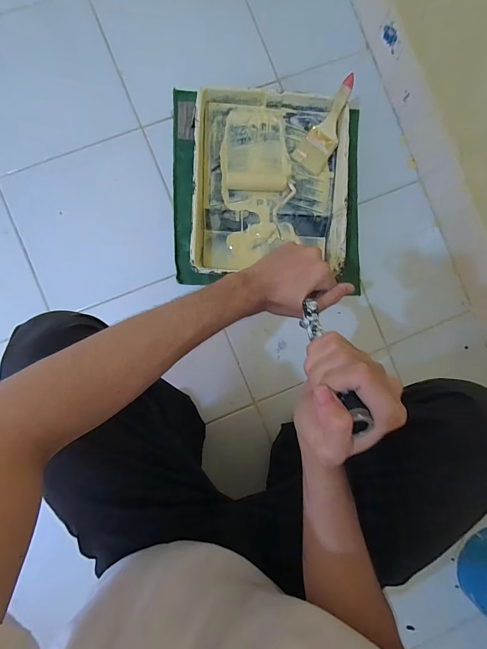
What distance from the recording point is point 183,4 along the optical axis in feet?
2.111

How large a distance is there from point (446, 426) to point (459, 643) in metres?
0.656

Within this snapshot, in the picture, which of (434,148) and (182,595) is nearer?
(182,595)

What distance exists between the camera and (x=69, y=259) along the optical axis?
0.650 metres

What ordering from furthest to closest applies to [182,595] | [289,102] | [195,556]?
1. [289,102]
2. [195,556]
3. [182,595]

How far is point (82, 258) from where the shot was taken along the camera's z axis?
0.653 meters

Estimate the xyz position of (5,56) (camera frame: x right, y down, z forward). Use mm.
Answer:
(-460, -519, 645)

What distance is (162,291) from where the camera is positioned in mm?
646

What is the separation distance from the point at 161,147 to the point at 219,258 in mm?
248

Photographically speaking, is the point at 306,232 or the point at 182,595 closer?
the point at 182,595

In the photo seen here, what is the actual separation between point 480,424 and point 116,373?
34.5 centimetres

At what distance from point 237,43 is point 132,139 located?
29.2cm

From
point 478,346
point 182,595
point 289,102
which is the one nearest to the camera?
point 182,595

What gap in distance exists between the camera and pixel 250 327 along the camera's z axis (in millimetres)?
672

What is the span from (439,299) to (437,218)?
0.169 m

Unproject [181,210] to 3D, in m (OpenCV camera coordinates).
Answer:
(-0.122, -0.226, 0.653)

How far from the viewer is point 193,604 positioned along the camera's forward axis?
0.290 meters

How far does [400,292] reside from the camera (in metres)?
0.683

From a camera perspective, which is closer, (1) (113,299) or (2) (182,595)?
(2) (182,595)

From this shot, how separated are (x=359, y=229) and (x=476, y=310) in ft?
0.958

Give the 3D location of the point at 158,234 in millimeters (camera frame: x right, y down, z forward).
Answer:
(-167, -177, 651)

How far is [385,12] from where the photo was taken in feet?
2.077

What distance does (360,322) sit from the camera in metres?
0.679
